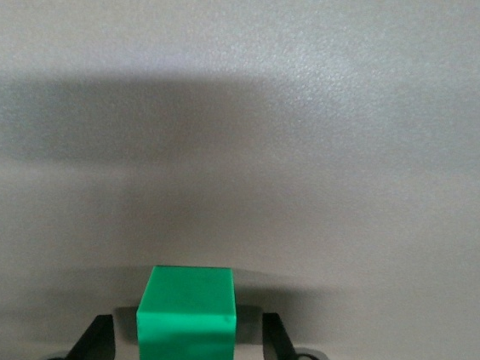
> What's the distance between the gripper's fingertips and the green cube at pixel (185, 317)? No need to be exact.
2 inches
